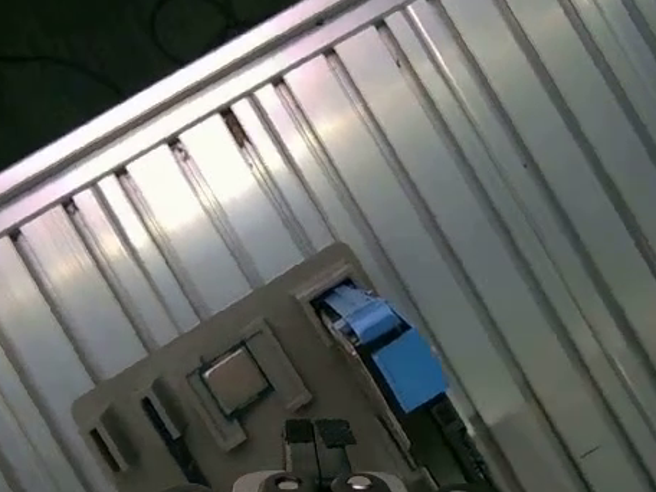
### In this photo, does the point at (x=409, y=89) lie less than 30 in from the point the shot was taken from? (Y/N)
Y.

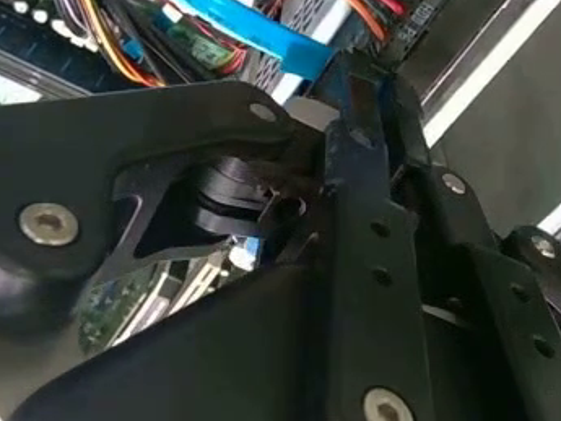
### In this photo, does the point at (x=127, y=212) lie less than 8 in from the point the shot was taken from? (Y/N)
Y.

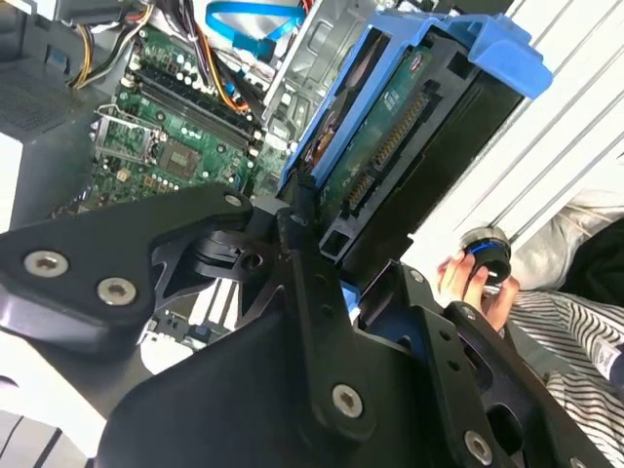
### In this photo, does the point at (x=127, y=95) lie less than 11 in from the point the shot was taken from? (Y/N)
N.

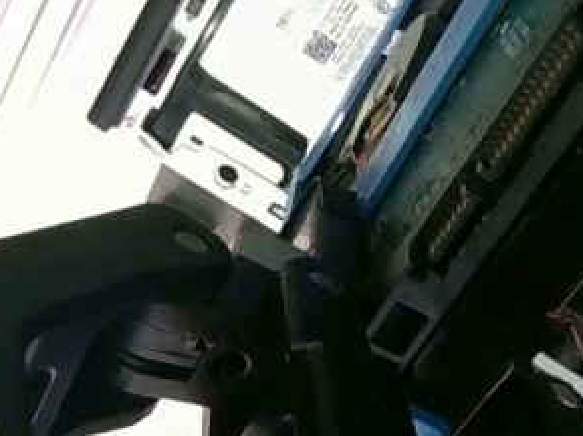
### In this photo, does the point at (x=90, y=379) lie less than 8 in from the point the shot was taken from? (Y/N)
Y.

